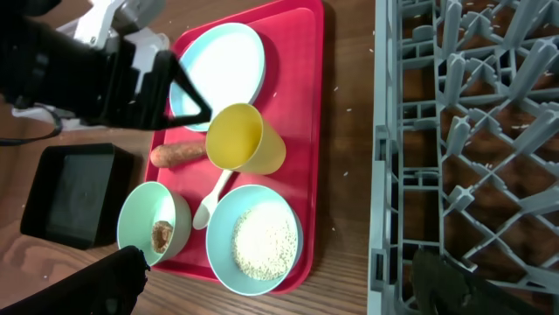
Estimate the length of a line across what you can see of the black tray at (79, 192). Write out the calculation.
Physical size ≈ 19.9 cm
Edge pixels: (64, 244), (91, 145)
Size in the image = √((91 - 64)² + (244 - 145)²) = 103 px
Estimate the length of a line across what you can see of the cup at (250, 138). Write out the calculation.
Physical size ≈ 7.3 cm
Edge pixels: (221, 168), (267, 122)
Size in the image = √((267 - 221)² + (168 - 122)²) = 65 px
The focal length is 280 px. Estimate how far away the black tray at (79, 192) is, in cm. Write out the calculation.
Distance = focal length · physical size / size in the image = 280 · 19.9 / 103 = 54.1 cm
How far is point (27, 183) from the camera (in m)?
0.692
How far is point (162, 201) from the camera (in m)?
0.440
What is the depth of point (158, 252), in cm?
39.8
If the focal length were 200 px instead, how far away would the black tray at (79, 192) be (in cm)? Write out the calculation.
Distance = focal length · physical size / size in the image = 200 · 19.9 / 103 = 38.6 cm
